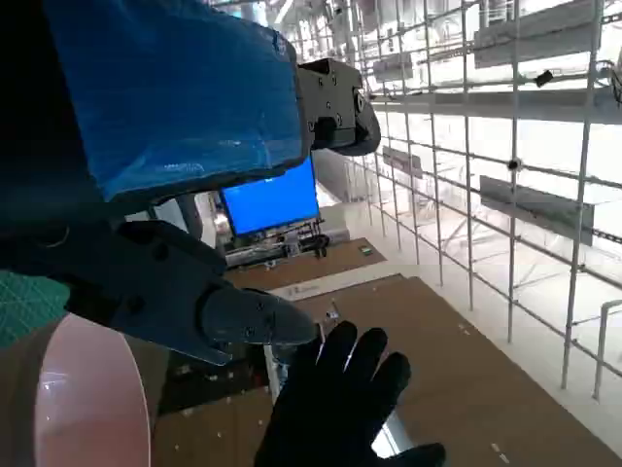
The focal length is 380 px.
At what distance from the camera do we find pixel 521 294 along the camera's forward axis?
122.09 inches

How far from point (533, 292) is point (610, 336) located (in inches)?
24.78

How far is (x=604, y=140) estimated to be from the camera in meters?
2.218

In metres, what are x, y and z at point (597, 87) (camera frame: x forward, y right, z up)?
(2.112, 1.609, 0.833)

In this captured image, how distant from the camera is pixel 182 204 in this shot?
1.149 metres

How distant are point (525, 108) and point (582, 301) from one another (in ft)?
4.601

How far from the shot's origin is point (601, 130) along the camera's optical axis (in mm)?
2224

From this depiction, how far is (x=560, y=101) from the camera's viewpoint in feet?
7.824

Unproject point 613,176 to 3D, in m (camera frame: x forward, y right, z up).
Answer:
(2.234, 1.800, 0.352)

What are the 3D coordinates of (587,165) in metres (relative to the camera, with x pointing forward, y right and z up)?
(2.365, 1.742, 0.440)

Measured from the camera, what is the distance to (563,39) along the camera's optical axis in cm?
224.6

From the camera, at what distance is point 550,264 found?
2862mm

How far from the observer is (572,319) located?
2.670 meters

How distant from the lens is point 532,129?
272.3 centimetres
